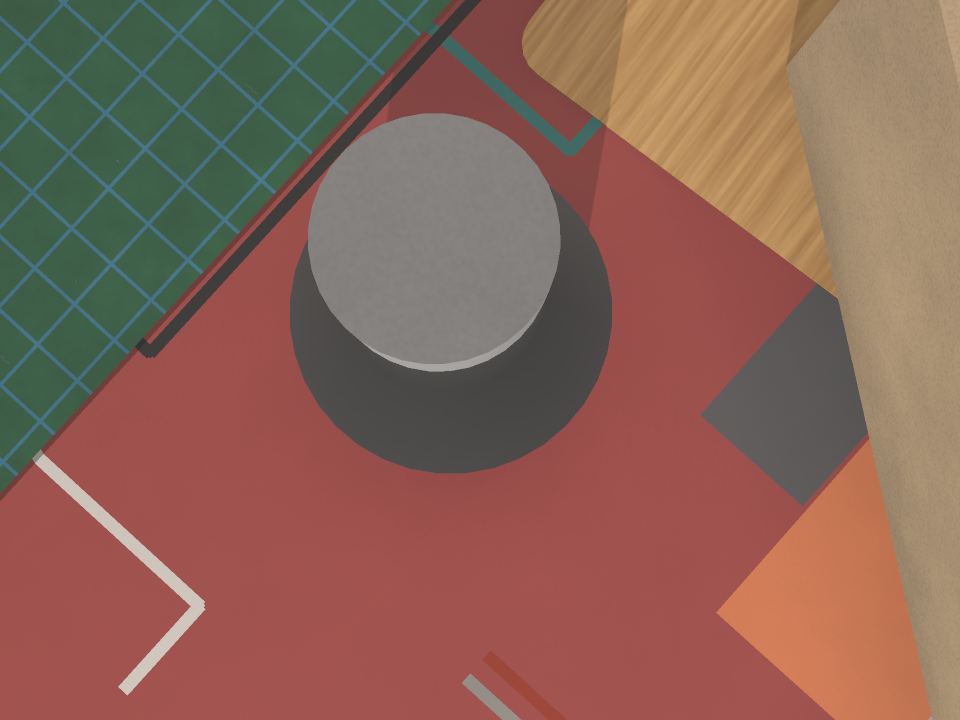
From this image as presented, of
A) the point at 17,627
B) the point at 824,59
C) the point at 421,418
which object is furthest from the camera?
the point at 17,627

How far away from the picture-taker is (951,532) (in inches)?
13.31

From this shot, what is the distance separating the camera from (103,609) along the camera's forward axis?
39.0 cm

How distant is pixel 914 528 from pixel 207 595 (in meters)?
0.195

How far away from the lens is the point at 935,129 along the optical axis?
0.964 feet

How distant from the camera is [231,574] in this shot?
0.391 metres

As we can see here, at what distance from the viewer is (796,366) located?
0.394 m

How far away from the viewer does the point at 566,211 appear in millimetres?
251

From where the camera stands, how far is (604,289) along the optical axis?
0.253 meters

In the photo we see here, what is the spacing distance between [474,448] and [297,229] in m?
0.170

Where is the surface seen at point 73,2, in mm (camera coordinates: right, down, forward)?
(-377, -331, 1281)

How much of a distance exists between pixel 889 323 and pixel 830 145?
5.3 cm

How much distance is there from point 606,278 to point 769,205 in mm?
155

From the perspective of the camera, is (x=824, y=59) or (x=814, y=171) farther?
(x=814, y=171)

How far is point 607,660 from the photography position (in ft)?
1.278

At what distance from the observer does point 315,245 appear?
16.4 cm

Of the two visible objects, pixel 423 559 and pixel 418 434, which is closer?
pixel 418 434

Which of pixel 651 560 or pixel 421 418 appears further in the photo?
pixel 651 560

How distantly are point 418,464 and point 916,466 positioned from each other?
16.1 cm

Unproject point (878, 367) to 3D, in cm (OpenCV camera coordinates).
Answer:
(10.7, 0.2, 37.0)

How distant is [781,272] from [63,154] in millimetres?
1008

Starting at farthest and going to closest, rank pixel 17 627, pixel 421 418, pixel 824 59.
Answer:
1. pixel 17 627
2. pixel 824 59
3. pixel 421 418

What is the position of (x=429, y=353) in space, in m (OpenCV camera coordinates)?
(-0.006, -0.001, 0.163)
